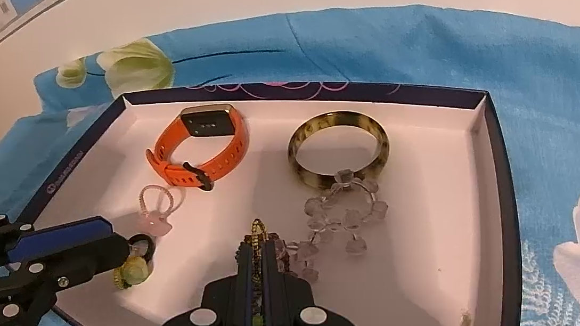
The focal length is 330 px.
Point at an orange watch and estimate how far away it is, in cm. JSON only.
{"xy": [205, 120], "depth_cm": 23.2}
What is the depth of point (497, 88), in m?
0.21
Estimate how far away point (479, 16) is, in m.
0.20
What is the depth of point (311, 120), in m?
0.21
